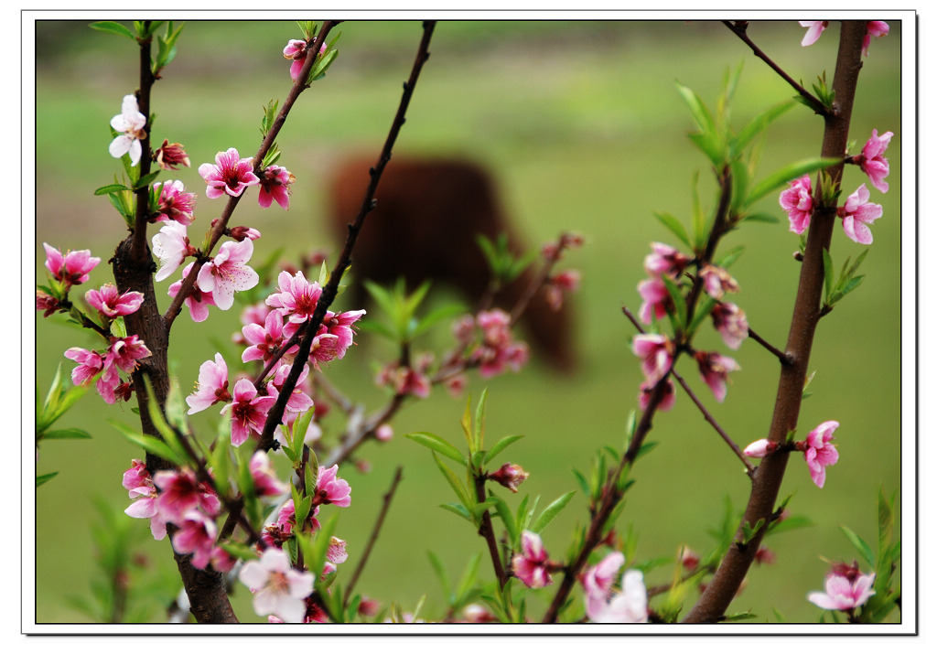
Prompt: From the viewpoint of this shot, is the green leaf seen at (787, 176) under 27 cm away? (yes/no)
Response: no

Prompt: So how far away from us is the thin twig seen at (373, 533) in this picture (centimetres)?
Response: I'd say 77.2 cm.

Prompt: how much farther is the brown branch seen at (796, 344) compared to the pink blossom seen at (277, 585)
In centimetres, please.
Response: I'd say 8.7 cm.

